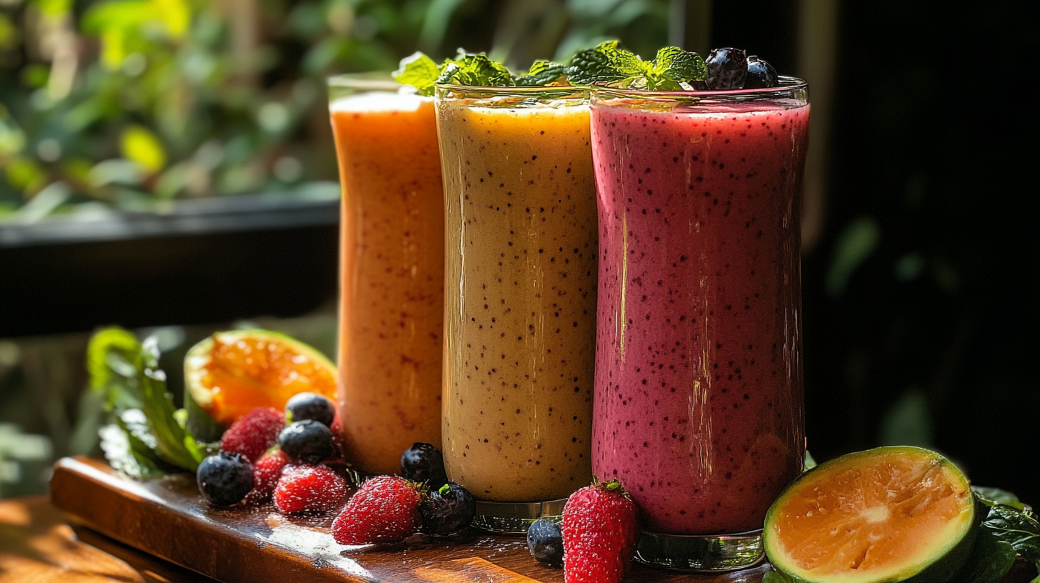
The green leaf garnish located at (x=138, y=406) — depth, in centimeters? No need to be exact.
approx. 68 centimeters
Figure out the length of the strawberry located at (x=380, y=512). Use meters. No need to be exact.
approx. 0.03 meters
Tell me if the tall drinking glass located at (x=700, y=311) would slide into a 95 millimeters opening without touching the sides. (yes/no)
yes
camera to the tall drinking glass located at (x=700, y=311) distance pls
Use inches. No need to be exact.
approx. 20 inches
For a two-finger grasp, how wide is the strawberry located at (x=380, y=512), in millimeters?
approx. 23 millimeters
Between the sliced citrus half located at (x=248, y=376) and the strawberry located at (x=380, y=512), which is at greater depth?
the sliced citrus half
